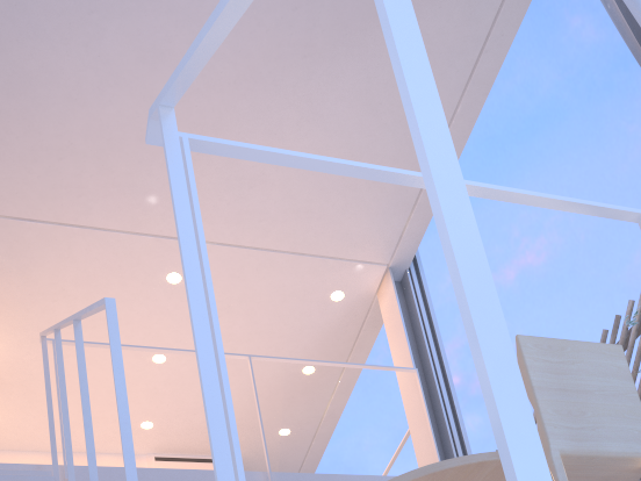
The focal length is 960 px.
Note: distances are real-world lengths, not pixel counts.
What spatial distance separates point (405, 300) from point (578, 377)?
107 inches

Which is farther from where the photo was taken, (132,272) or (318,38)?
(132,272)

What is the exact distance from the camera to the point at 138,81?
11.6 ft

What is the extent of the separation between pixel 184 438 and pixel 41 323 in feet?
3.17

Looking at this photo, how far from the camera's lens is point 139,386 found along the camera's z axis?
176 inches

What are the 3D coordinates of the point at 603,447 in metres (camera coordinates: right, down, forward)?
(0.41, 0.27, 1.40)

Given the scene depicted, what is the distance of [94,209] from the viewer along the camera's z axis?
150 inches

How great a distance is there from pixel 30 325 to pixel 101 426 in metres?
0.70

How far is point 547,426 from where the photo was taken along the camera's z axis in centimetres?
140

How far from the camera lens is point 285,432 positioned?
4876mm

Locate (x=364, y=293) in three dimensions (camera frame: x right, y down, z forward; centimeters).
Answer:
(18, 20, 430)

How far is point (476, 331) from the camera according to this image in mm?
432

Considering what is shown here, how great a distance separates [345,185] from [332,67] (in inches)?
17.7

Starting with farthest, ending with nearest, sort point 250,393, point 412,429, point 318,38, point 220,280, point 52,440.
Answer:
1. point 250,393
2. point 220,280
3. point 412,429
4. point 318,38
5. point 52,440

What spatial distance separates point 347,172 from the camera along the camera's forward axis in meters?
1.37

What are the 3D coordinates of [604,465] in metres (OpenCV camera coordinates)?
(0.42, 0.30, 1.41)

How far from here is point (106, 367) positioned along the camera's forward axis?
14.3ft

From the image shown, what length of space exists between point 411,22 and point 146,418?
4247mm

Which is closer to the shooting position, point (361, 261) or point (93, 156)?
point (93, 156)

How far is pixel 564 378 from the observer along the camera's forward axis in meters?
1.48

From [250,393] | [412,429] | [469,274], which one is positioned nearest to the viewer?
[469,274]

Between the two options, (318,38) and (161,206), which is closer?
(318,38)

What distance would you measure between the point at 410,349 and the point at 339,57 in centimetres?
101
